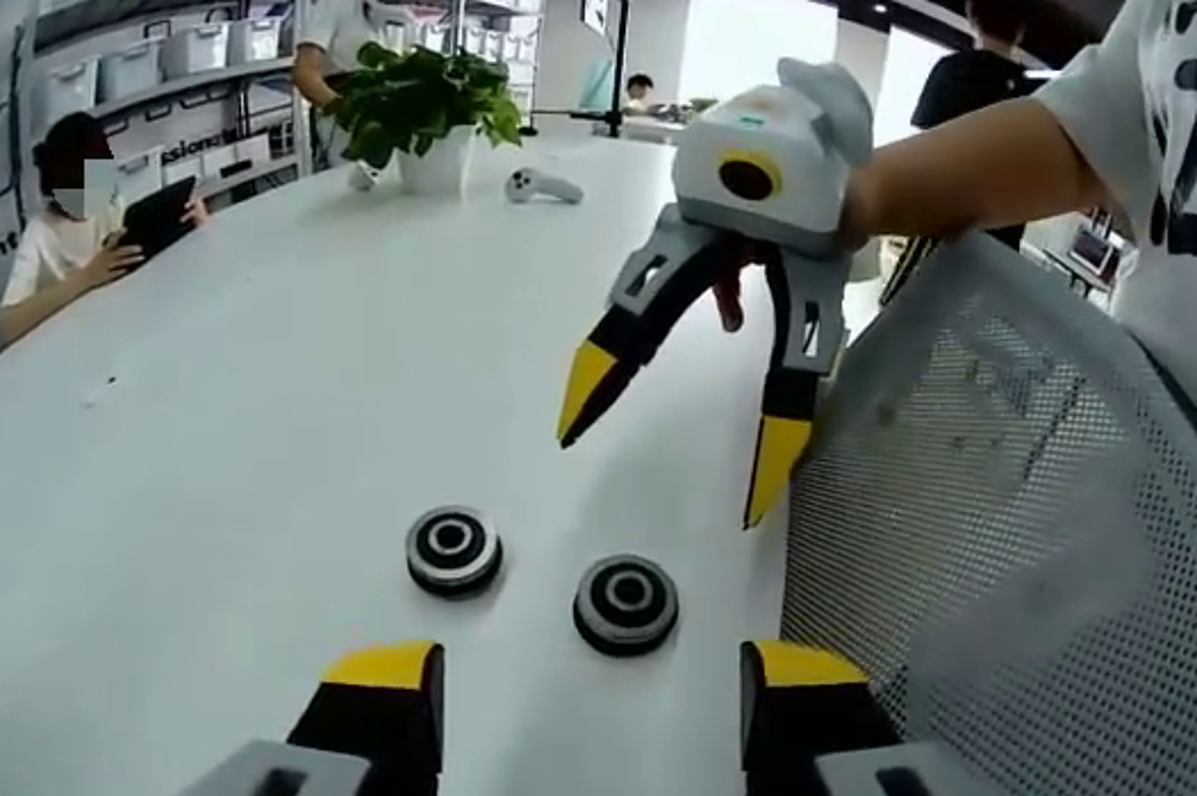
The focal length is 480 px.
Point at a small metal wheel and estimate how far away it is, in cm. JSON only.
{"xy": [626, 603], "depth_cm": 18.8}
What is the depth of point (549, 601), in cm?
20.5
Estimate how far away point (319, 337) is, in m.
0.354
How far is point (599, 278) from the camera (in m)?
0.483
